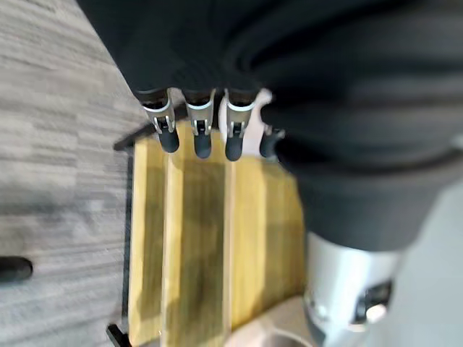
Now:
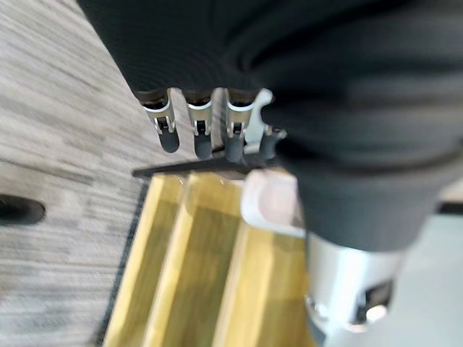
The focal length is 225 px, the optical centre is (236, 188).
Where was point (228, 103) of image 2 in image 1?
on the gripper
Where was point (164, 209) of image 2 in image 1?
[154, 176]
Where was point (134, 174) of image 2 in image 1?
[116, 148]
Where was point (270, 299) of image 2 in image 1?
[271, 226]
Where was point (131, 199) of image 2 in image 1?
[119, 174]
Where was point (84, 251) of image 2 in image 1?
[86, 231]
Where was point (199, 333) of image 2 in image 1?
[213, 278]
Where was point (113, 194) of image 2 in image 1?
[100, 172]
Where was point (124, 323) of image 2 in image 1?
[143, 288]
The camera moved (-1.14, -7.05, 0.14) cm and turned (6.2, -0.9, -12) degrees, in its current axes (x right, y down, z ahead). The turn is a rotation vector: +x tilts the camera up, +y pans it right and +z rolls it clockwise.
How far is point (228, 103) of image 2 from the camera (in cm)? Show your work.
Match in image 1: it moves with the camera, so can't triangulate
Depth ≈ 13.3 cm
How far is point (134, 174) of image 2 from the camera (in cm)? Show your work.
Match in image 1: (116, 148)
Lens distortion: small
Corrected for the turn = (116, 148) rotated by (-6.2, 0.9, 12) degrees = (131, 150)
Parallax in y = 150 - 174 = -24 px
Pixels from centre = 150 - 188 = -38 px
Depth = (focal length · move down - pixels from centre · move ahead) / parallax = (225 · (-7.05) - (-38) · 0.14) / (-24) = (-1586.25 - (-5.32)) / (-24) = -1580.93 / (-24) = 65.9 cm
